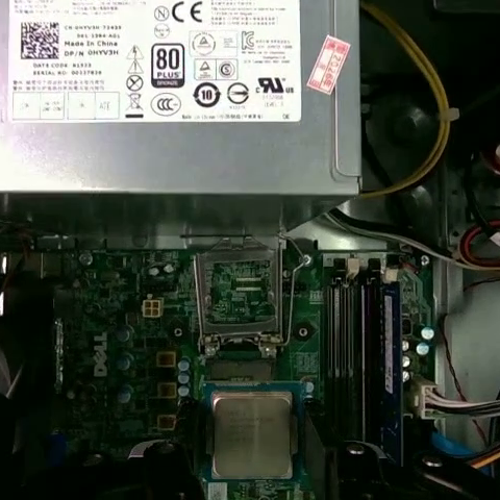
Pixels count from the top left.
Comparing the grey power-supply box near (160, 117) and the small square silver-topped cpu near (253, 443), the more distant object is the small square silver-topped cpu.
